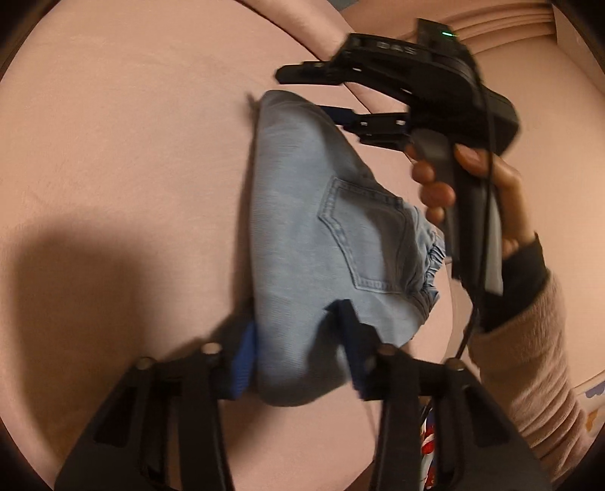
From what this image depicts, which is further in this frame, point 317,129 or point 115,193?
point 317,129

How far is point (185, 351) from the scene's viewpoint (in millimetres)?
104

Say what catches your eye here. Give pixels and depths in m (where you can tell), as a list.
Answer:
- light blue jeans (303,226): 0.141 m
- pink sleeve (537,362)

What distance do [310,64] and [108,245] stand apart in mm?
181

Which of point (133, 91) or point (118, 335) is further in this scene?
point (133, 91)

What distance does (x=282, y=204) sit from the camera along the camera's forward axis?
0.14 metres

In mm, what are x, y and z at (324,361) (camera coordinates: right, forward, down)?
(12, 116, 63)

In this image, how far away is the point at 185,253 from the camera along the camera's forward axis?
0.12 metres

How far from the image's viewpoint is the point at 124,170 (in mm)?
103

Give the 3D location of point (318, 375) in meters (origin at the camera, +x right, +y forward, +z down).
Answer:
(0.008, 0.111, 0.070)

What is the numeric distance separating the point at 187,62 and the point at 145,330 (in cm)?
23.8

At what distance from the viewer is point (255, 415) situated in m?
0.12

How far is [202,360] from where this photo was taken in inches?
2.92

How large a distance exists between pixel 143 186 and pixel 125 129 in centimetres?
4.5

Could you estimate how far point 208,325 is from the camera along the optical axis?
120 millimetres

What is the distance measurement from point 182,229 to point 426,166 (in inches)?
6.34

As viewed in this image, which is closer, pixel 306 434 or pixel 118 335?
pixel 118 335

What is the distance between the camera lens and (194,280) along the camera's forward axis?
0.402ft
